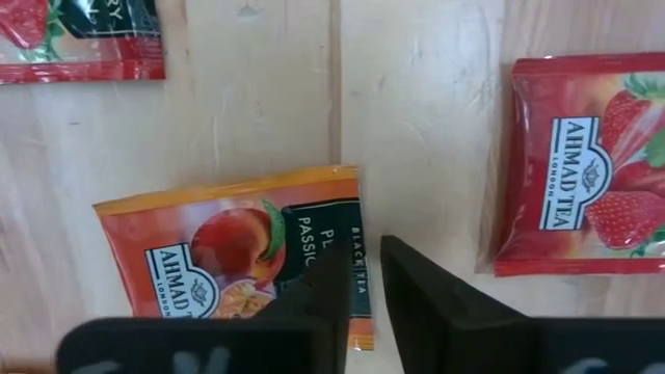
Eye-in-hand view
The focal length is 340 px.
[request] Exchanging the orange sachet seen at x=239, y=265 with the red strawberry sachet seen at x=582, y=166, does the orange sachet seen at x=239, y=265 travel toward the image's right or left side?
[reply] right
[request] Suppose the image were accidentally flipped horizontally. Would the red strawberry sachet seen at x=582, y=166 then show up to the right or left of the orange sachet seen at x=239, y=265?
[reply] left
